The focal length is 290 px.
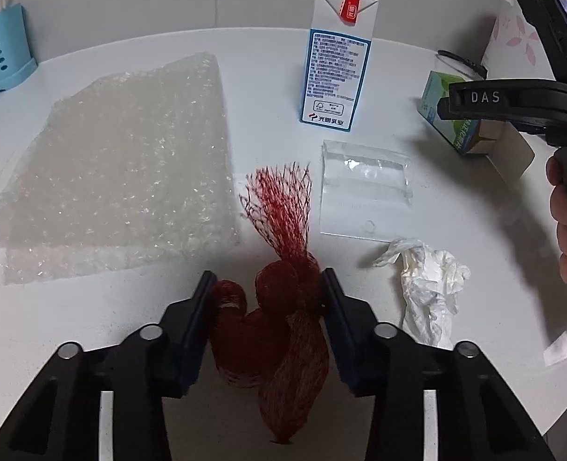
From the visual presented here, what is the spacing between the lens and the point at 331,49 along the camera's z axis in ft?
0.532

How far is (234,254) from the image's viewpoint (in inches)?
5.63

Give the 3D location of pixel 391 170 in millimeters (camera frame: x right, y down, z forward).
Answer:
(76, -41, 188)

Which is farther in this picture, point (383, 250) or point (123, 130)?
point (123, 130)

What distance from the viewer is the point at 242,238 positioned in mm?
149

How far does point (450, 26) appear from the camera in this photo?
375 mm

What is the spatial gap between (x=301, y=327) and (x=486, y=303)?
4.81 inches

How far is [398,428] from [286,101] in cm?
24.3

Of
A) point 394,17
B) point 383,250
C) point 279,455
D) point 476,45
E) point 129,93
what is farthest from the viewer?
point 476,45

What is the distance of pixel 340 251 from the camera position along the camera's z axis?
0.494ft

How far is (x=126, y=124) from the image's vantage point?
19.7 centimetres

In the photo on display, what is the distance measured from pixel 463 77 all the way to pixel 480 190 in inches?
12.70

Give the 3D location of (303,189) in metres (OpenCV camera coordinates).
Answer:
(0.012, -0.025, 0.173)

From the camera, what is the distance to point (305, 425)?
99 millimetres

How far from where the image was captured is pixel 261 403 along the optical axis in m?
0.091

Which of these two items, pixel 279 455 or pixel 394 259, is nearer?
pixel 279 455

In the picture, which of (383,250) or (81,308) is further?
(383,250)

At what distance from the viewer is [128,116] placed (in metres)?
0.203

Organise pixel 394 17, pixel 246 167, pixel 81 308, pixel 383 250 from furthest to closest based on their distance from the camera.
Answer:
pixel 394 17
pixel 246 167
pixel 383 250
pixel 81 308

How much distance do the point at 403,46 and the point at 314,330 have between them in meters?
0.511

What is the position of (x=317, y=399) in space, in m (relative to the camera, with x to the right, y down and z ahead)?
(0.015, 0.072, 0.106)

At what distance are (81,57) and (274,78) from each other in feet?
1.046

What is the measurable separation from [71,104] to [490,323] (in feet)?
1.298
